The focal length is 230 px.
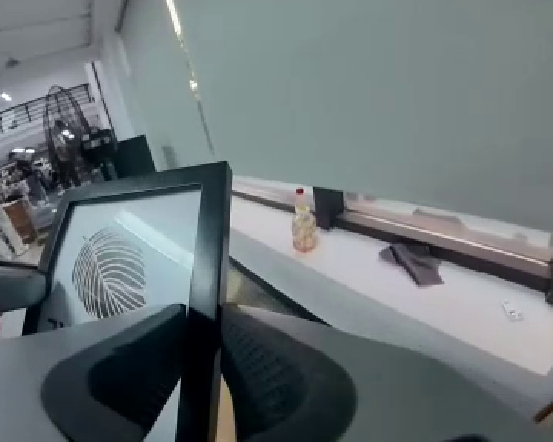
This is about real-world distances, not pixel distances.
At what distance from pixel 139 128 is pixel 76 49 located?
7.747ft

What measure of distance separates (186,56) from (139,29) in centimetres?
138.4

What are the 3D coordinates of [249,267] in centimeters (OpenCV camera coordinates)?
(-15.8, 29.0, 144.2)

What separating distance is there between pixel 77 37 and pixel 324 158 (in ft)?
15.997

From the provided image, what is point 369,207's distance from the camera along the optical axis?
1.245 metres

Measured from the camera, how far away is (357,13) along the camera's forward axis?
2.166 feet

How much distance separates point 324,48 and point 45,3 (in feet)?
12.466

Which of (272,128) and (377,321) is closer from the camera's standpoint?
(377,321)

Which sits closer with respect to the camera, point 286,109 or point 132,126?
point 286,109

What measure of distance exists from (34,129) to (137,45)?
702.9 cm

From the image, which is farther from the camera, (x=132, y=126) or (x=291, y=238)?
(x=132, y=126)

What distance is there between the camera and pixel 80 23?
6.741ft

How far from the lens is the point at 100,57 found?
291.9 cm

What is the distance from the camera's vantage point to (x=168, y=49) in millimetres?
1636

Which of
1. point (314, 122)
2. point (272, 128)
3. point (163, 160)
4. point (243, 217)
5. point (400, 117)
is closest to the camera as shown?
point (400, 117)

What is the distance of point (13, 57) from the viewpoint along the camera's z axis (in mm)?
1641

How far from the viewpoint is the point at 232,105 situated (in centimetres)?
138.7

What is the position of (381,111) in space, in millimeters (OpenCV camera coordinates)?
(403, -381, 809)

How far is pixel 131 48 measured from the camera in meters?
2.294

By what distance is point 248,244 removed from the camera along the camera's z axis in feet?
4.601

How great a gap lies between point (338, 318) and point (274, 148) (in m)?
0.912

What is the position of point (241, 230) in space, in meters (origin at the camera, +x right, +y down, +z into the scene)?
(-0.208, 0.064, 1.435)

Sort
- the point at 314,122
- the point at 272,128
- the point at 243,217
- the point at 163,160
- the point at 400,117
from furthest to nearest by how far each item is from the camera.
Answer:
1. the point at 163,160
2. the point at 243,217
3. the point at 272,128
4. the point at 314,122
5. the point at 400,117
